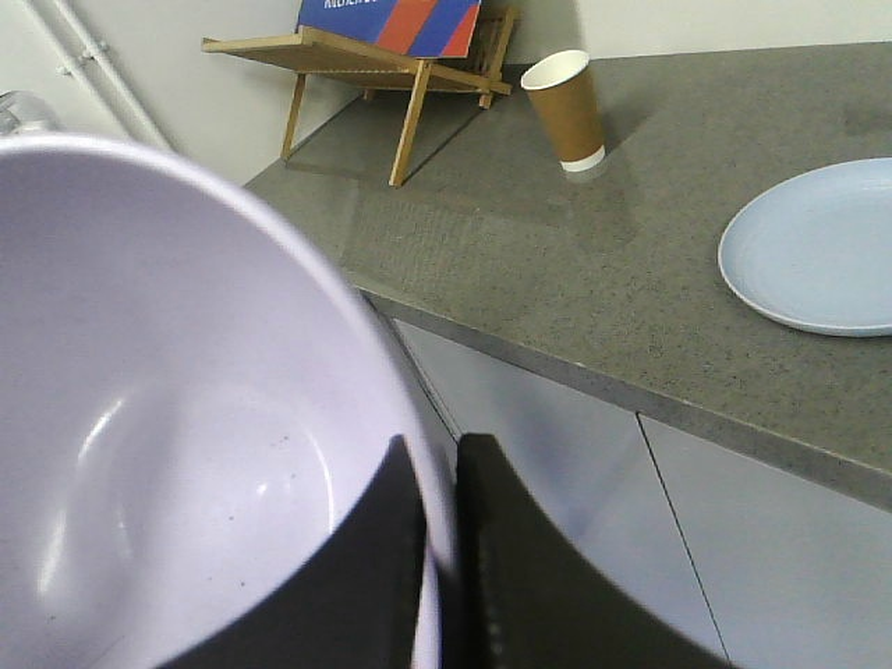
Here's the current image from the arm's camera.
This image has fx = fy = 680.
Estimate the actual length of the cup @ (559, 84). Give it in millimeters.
152 mm.

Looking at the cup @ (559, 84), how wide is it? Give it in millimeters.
69 mm.

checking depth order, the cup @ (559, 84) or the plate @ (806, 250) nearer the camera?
The plate.

